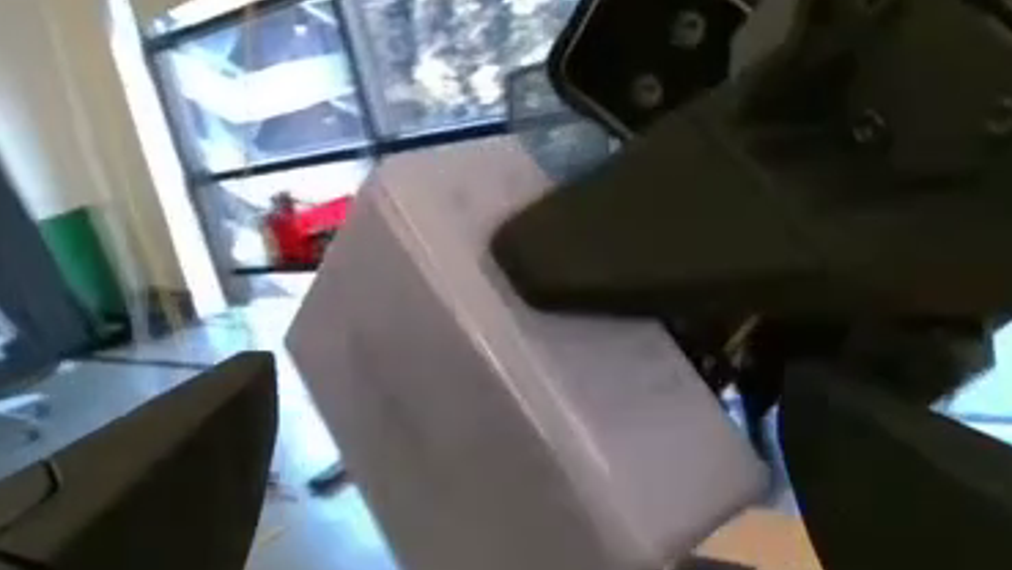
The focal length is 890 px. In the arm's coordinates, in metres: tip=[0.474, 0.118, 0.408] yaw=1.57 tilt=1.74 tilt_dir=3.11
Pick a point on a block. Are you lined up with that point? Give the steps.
Block: at (489, 395)
Spot straight below the gripper: (523, 394)
Offset right in the picture ≈ -0.004 m
Offset up in the picture ≈ -0.010 m
Picture right, in the arm's axes = (cos(yaw), sin(yaw)) = (cos(1.57), sin(1.57)) = (0.001, 1.000)
Picture up, in the arm's axes = (-sin(yaw), cos(yaw)) = (-1.000, 0.001)
Move = offset right * picture right + offset up * picture up = -0.004 * (0.001, 1.000) + (-0.010) * (-1.000, 0.001) = (0.010, -0.004) m
Goal = tip + move = (0.474, 0.118) + (0.010, -0.004) = (0.484, 0.114) m
Distance to move = sqrt(0.010^2 + (-0.004)^2) = 0.011 m
Lined up (within 0.02 m)? 0.011 < 0.02, so yes
